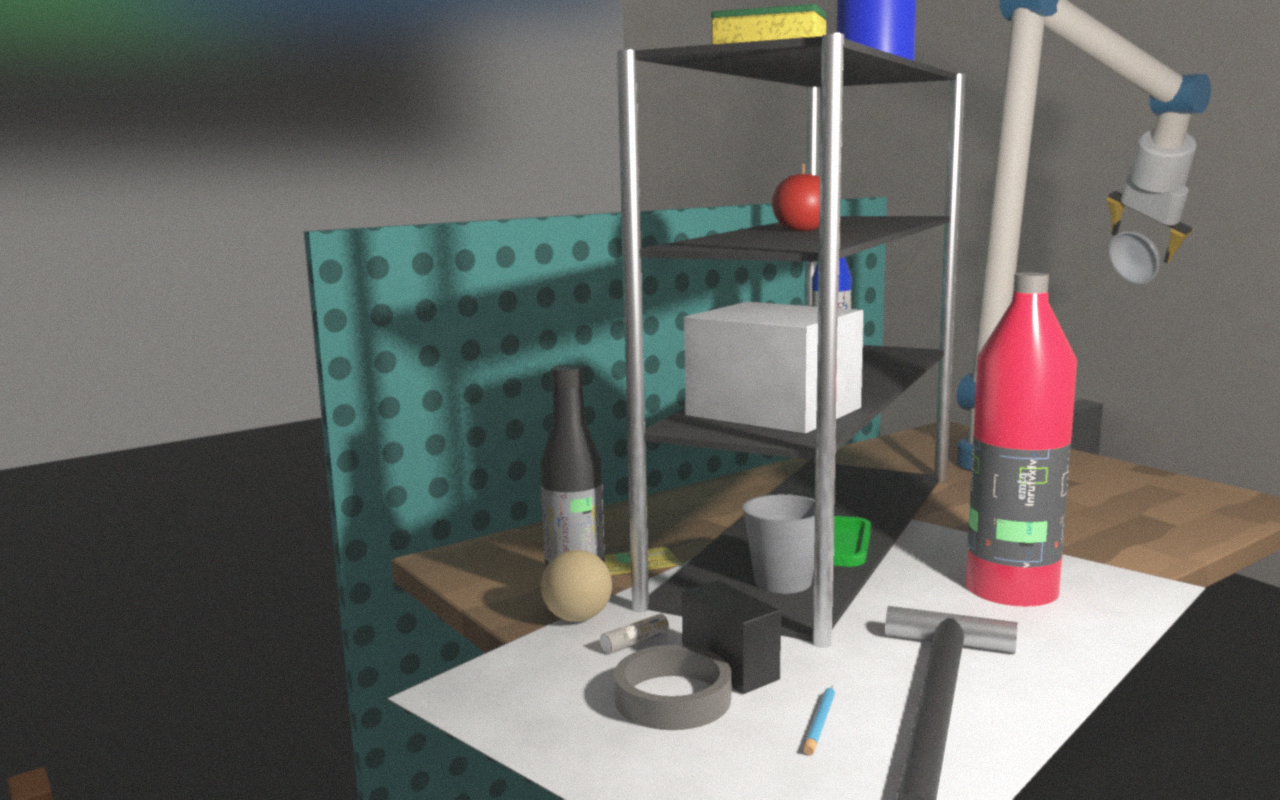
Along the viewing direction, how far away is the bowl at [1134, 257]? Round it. 160 cm from the camera.
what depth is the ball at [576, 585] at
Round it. Its depth is about 94 cm.
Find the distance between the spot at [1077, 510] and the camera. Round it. Somewhere near 125 cm.
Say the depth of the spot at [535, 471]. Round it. Around 141 cm.
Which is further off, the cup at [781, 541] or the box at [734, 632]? The cup.
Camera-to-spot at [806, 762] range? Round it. Somewhere near 74 cm.
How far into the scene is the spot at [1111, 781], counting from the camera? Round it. Roughly 211 cm.
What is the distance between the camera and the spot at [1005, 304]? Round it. That's 136 cm.
